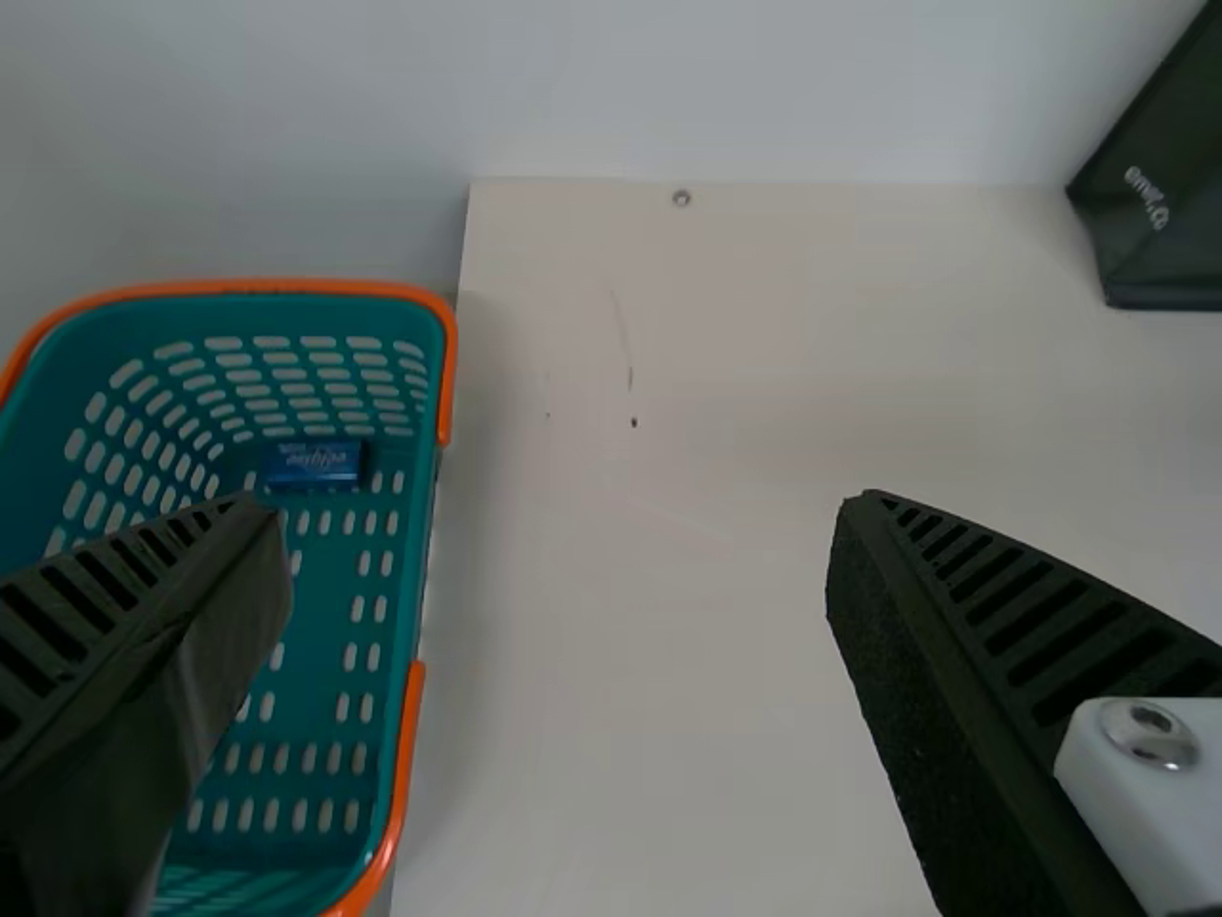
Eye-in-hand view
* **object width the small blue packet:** 4.1 cm
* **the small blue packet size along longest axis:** 8.3 cm
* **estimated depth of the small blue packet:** 61.9 cm
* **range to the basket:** 53.2 cm
